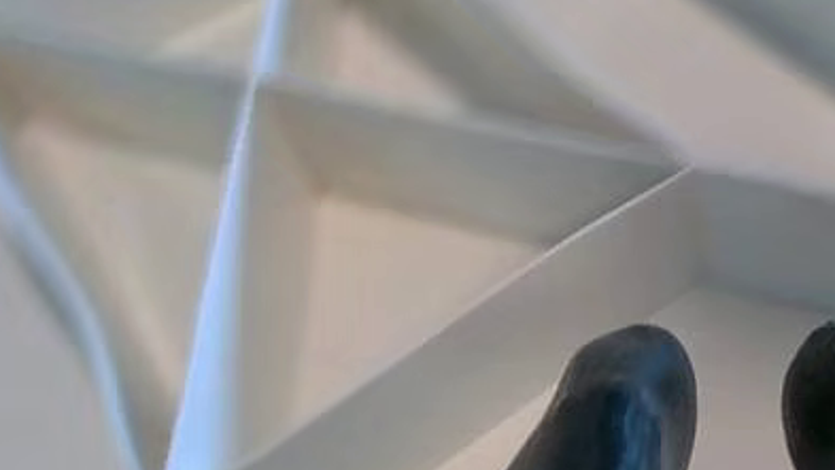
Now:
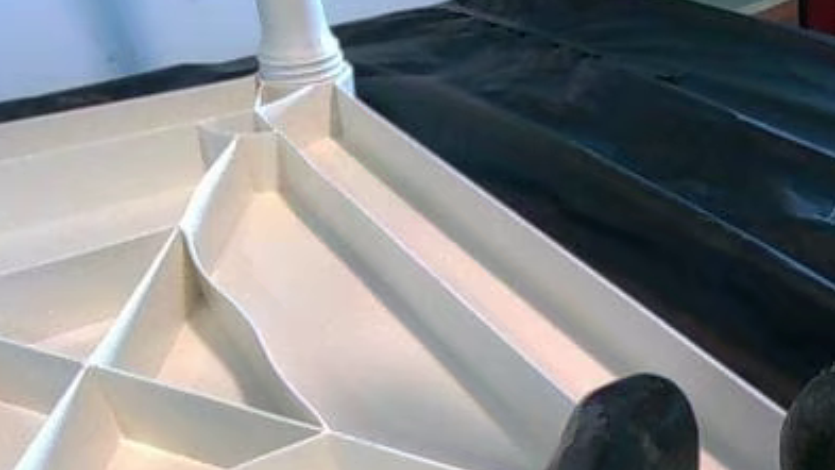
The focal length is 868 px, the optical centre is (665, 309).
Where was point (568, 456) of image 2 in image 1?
on the gripper
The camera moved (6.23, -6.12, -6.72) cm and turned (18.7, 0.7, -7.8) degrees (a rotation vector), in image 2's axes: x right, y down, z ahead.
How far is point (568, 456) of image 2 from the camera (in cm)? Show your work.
In image 1: it moves with the camera, so can't triangulate
Depth ≈ 8.1 cm
